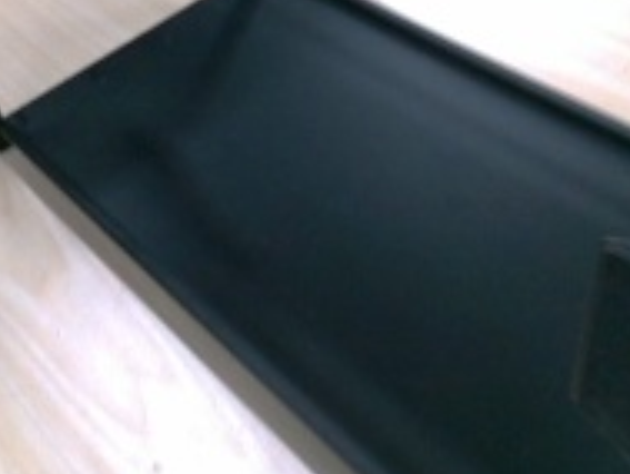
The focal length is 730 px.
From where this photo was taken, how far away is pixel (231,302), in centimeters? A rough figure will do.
28 cm.
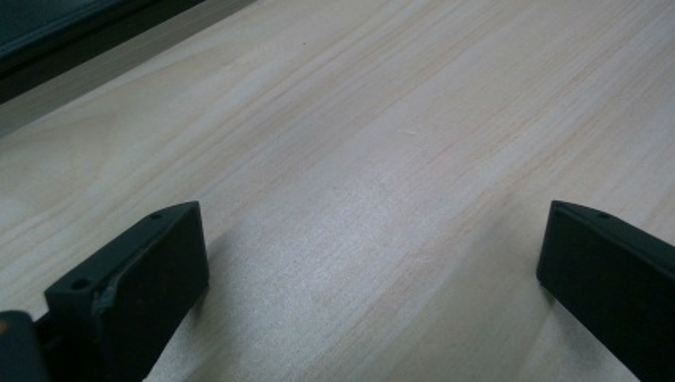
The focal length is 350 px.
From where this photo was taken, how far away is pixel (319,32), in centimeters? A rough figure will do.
16 cm.
